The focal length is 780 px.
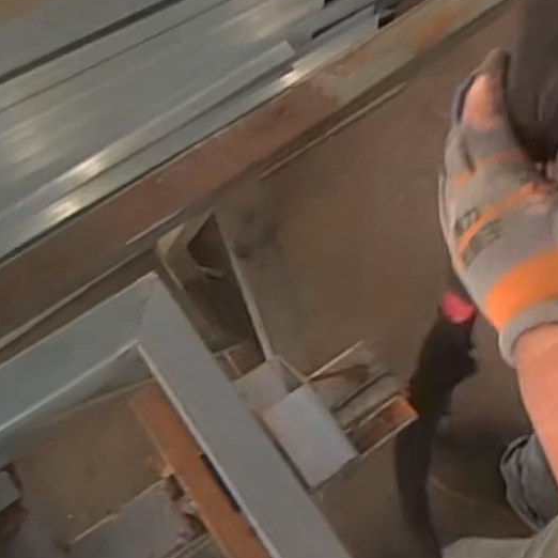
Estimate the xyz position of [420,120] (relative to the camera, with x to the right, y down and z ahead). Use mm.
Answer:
(275, -309, 1521)

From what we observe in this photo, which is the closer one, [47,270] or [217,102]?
[47,270]

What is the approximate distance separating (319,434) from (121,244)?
0.923ft

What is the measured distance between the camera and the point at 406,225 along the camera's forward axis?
1.430m

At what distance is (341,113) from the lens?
74.9cm

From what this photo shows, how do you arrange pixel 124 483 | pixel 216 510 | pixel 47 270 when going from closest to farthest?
pixel 216 510 < pixel 47 270 < pixel 124 483

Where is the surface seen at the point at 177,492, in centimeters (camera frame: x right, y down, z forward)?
(-7.2, 15.2, 55.9)

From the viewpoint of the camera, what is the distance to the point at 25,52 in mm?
1526

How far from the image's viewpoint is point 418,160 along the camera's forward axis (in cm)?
149.4

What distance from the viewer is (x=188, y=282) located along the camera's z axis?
1386mm

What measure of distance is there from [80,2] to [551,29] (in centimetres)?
136.4

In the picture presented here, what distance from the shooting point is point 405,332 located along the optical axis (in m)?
1.352

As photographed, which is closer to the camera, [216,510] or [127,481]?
[216,510]

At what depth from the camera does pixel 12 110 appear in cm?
148.8

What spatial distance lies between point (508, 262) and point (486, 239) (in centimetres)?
1.9

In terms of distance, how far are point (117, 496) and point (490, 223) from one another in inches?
42.38

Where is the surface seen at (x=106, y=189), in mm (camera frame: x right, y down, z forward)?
(-309, -160, 1393)

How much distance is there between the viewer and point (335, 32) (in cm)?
148.2

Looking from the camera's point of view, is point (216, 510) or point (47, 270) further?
point (47, 270)

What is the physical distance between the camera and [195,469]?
547 mm

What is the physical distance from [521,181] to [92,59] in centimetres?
124.5

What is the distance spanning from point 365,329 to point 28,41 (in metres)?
0.873

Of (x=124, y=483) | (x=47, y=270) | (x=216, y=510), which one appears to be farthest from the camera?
(x=124, y=483)
